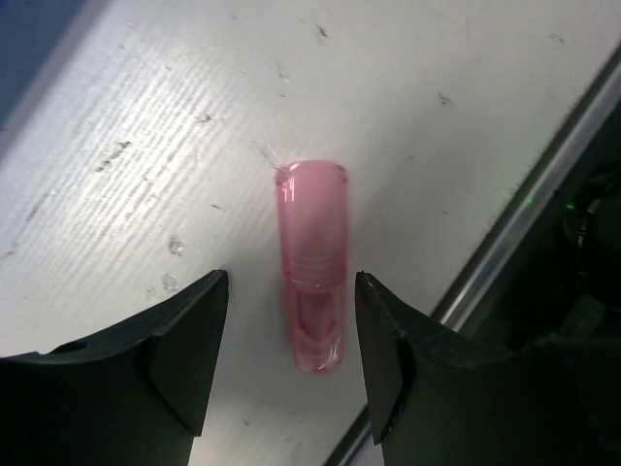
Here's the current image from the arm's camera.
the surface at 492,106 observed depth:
15.6 cm
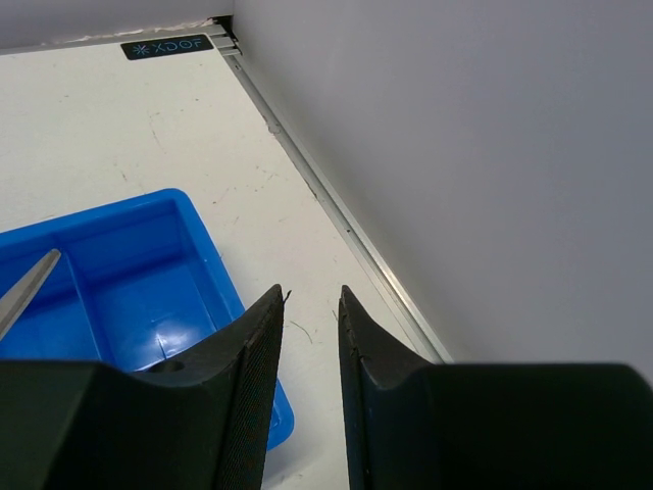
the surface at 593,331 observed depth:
29.1 cm
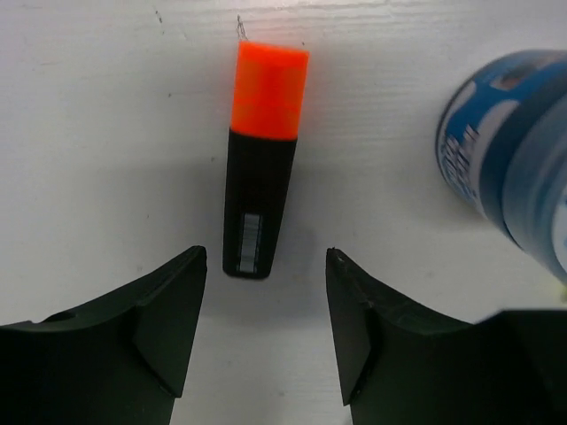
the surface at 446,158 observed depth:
13.7 cm
